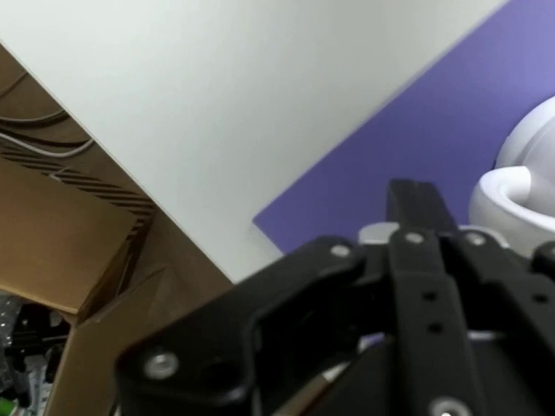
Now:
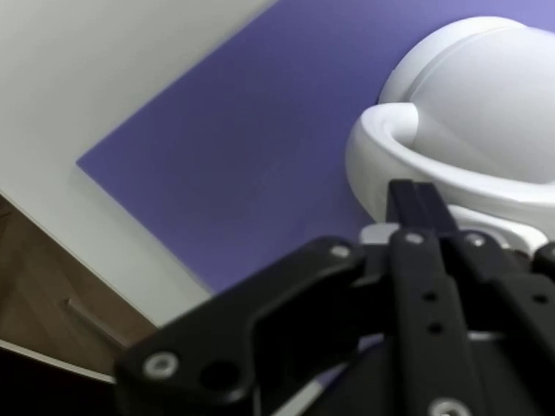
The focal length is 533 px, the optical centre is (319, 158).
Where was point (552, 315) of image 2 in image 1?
on the gripper
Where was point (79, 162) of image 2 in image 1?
[255, 220]
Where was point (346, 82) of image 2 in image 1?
[465, 149]
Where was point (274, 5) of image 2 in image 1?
[404, 91]
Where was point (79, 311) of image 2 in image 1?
hidden
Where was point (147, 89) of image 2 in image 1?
[304, 161]
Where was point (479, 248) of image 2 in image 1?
on the gripper
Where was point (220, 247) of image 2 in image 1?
hidden
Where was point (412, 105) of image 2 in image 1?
[525, 168]
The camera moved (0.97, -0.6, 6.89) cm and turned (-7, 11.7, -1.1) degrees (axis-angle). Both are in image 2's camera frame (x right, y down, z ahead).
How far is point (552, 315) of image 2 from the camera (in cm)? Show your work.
In image 1: it moves with the camera, so can't triangulate
Estimated depth: about 9.3 cm
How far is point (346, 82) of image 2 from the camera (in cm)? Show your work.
In image 1: (465, 149)
Lens distortion: small
Corrected for the turn = (465, 149) rotated by (7, -11.7, 1.1) degrees = (354, 86)
Shift in x = 354 - 346 = 8 px, too small to triangulate
Estimated depth: about 32.1 cm
